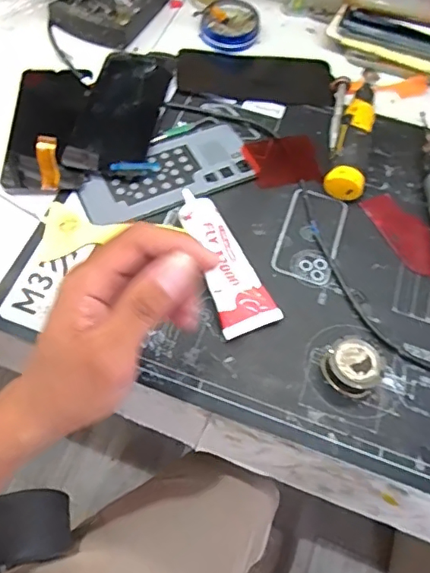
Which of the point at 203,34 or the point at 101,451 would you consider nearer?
the point at 203,34

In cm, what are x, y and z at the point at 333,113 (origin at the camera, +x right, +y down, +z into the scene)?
(11.4, -16.8, 50.8)

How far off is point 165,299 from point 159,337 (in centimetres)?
11.7

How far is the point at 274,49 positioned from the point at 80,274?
1.339 ft

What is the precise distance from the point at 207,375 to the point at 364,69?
365mm

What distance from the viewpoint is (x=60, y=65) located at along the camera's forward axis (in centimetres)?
52.4

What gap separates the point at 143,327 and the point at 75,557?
1.069 feet

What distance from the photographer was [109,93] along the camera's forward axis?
19.17 inches

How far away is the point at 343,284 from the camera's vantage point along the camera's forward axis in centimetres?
42.5

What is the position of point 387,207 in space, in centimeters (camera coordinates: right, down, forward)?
(15.1, -6.9, 46.5)

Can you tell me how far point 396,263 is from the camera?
1.443 feet

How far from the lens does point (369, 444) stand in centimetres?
36.8

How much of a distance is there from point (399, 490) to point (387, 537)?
31.12 inches

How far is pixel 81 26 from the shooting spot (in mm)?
531

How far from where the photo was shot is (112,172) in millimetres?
454

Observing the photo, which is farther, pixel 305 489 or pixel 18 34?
pixel 18 34

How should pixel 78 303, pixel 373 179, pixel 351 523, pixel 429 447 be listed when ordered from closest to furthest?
pixel 78 303 → pixel 429 447 → pixel 373 179 → pixel 351 523

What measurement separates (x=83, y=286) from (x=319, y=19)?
1.589 feet

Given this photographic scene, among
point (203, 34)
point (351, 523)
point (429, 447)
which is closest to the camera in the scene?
point (429, 447)

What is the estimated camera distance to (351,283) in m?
0.426

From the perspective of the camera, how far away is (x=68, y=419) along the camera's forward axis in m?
0.291

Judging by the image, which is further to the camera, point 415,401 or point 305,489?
point 305,489

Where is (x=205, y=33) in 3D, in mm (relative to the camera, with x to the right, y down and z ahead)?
(-11, -275, 559)
